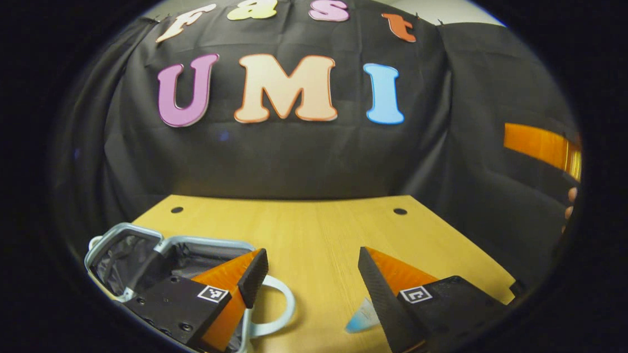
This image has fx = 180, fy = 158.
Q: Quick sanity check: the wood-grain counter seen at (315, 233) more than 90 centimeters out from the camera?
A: No
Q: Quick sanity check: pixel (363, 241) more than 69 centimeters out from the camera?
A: No
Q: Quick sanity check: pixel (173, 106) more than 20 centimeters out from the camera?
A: Yes
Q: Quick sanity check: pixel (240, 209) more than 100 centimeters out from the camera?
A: No
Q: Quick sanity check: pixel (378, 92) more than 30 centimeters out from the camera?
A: Yes
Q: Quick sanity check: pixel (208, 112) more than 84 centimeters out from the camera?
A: No
